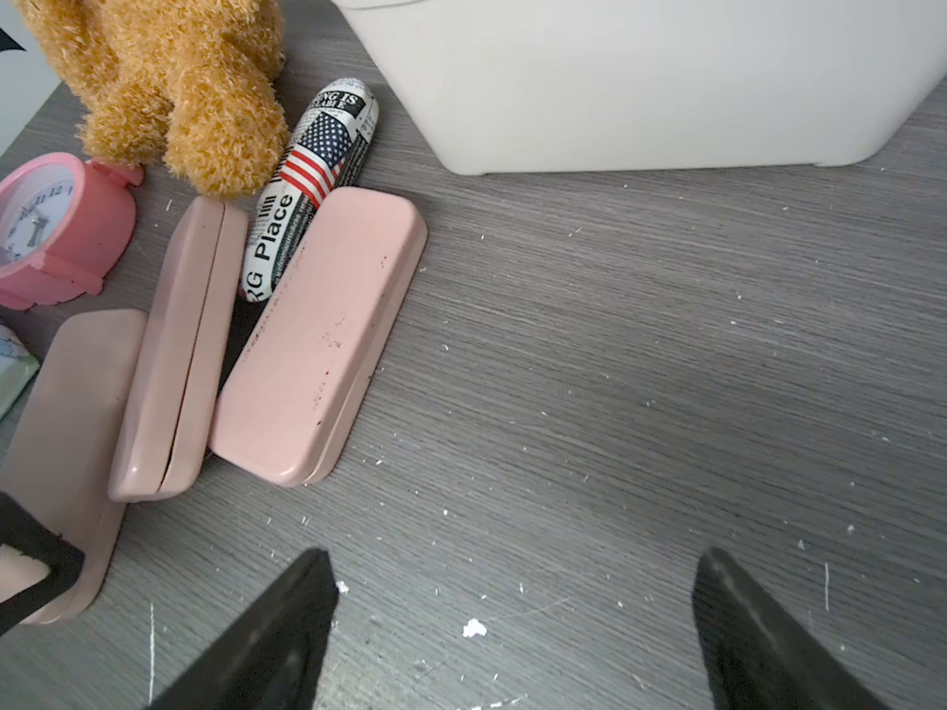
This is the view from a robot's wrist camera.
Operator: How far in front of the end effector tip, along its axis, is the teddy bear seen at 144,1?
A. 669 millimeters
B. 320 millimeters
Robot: B.
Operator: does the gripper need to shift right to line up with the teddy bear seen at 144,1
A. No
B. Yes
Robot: A.
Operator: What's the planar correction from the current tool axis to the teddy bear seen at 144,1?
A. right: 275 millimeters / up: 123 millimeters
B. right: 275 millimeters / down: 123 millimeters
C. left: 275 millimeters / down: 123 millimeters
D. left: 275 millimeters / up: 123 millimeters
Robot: D.
